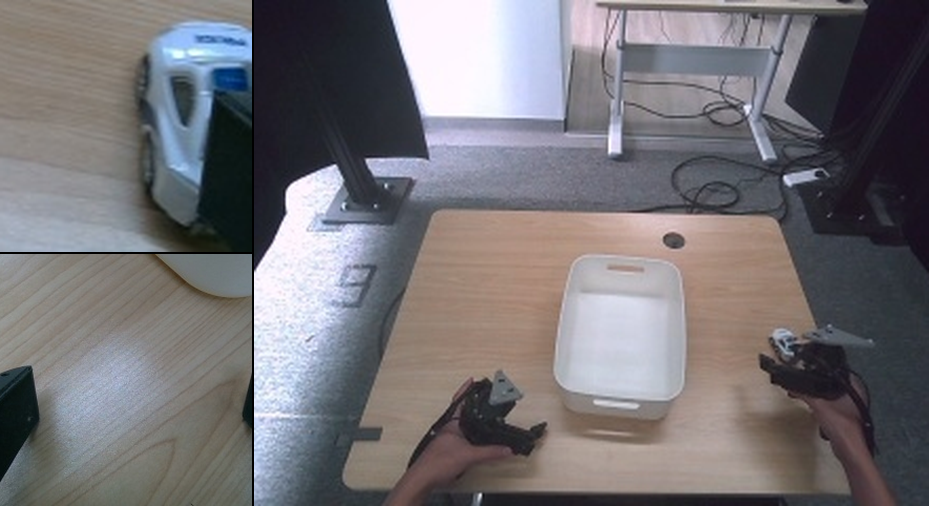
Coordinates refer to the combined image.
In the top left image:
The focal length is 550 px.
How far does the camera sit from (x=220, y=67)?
14.4 centimetres

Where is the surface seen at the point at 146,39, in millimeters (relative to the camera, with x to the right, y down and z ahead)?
(6, -29, 193)

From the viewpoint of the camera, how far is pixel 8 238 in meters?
0.152

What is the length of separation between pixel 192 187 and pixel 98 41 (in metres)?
0.068

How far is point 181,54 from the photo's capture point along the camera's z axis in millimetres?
165

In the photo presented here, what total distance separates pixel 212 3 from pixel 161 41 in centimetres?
4.5

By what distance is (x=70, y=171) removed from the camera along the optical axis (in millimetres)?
165

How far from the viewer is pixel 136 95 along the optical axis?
18.2cm

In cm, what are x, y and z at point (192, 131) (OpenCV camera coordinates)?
(1.5, 0.1, 14.4)

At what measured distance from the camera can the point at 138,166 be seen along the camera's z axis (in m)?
0.170

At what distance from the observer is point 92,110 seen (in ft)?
0.579

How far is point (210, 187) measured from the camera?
10.6cm

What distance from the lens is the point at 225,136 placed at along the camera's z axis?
0.100m

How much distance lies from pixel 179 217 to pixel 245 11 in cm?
8.8

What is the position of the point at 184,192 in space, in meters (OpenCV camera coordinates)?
(0.013, 0.016, 0.144)
